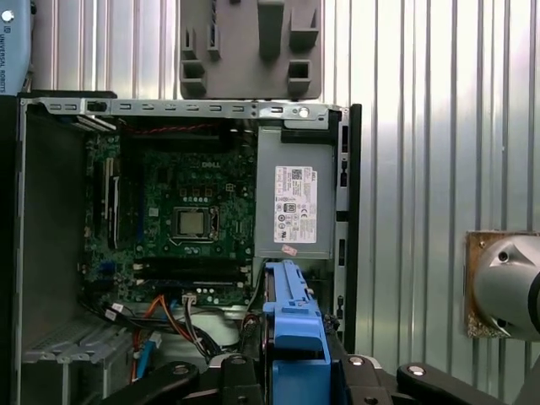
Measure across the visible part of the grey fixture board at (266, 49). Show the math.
Actual size ≈ 20.2 cm
Opposite edges: (180, 49), (321, 49)
Apparent size = 321 - 180 = 141 px
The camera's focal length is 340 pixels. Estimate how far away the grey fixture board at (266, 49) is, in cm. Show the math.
Distance from the camera = focal length * actual size / apparent size = 340 * 20.2 / 141 = 48.7 cm
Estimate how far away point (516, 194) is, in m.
0.497
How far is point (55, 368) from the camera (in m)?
0.343
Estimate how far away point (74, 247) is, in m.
0.455
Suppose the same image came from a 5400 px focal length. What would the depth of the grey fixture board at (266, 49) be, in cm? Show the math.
Distance from the camera = focal length * actual size / apparent size = 5400 * 20.2 / 141 = 773.6 cm
